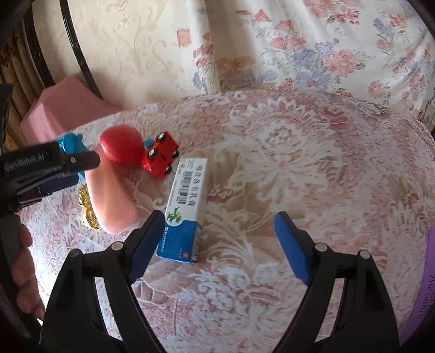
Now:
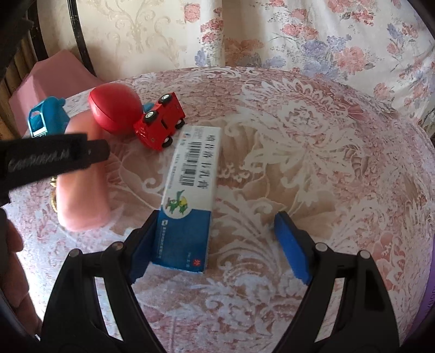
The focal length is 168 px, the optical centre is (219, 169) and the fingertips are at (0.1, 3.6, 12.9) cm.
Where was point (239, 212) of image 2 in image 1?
[222, 221]
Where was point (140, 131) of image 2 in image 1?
[146, 166]
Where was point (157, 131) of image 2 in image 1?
[158, 164]
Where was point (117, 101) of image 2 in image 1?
[123, 142]
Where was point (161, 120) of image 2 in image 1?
[160, 155]
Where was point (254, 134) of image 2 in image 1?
[237, 158]
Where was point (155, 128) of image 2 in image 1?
[157, 162]
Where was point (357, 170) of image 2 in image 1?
[331, 180]
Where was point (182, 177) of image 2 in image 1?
[178, 198]
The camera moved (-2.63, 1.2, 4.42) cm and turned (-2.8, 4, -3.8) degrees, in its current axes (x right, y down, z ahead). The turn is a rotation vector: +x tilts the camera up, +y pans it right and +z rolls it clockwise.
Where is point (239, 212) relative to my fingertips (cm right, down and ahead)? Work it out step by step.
In image 1: (222, 221)
Lens distortion: small
With the camera's turn undone = (222, 221) rotated by (2.8, -4, 3.8) degrees = (207, 212)
Parallax in x = 207 - 239 = -32 px
Pixels from centre = 207 - 219 = -12 px
Depth = (focal length * move right - pixels from centre * move ahead) / parallax = (168 * (-2.63) - (-12) * 4.42) / (-32) = (-441.84 - (-53.04)) / (-32) = -388.8 / (-32) = 12.2 cm
Right of the camera = (x - centre x) * depth / focal length = (239 - 219) * 12.2 / 168 = 1.5 cm
Down from the camera = (y - centre y) * depth / focal length = (212 - 169) * 12.2 / 168 = 3.1 cm
Offset = (right, down, depth) - fingertips = (1.5, 3.1, 12.2) - (0.1, 3.6, 12.9) = (1.4, -0.5, -0.7) cm
If I closed now, would that point be between the fingertips? yes
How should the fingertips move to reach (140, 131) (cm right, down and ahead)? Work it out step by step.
In image 1: (146, 166)
Lens distortion: too large to triangulate
Estimated depth: about 12.8 cm
Right of the camera: about -6.7 cm
Down from the camera: about -3.2 cm
Offset = (right, down, depth) - fingertips = (-6.7, -3.2, 12.8) - (0.1, 3.6, 12.9) = (-6.8, -6.8, -0.1) cm
If I closed now, would that point be between the fingertips? no
